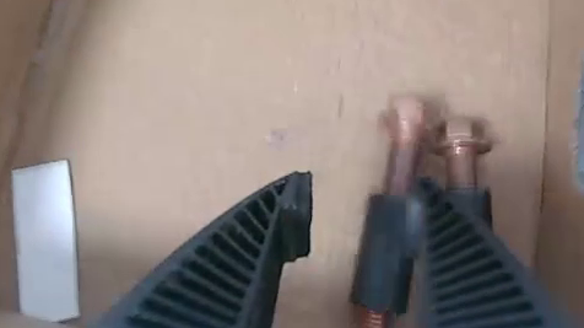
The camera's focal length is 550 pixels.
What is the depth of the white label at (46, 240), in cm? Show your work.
True size ≈ 1.9 cm
Opposite edges: (15, 243), (76, 239)
Size in the image = √((76 − 15)² + (243 − 239)²) = 61 px
Distance from the camera = focal length × true size ÷ size in the image = 550 × 1.9 ÷ 61 = 17.1 cm
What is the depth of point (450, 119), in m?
0.191
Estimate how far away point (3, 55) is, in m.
0.175
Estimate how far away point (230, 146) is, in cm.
19.3
